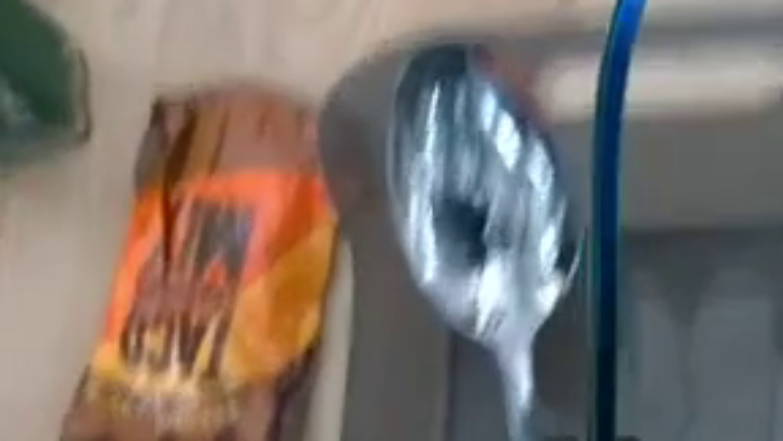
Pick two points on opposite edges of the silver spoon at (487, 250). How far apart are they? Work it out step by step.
Actual span ≈ 3.7 cm
Opposite edges: (411, 272), (573, 226)
Span in the image = √((573 - 411)² + (272 - 226)²) = 168 px
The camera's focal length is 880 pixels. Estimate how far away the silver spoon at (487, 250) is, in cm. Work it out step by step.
Depth = focal length × actual span / span in the image = 880 × 3.7 / 168 = 19.4 cm
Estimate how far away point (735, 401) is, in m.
0.227
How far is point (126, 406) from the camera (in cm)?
24.9
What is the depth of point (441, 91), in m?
0.183
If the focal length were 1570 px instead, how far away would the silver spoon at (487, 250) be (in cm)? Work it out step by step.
Depth = focal length × actual span / span in the image = 1570 × 3.7 / 168 = 34.6 cm
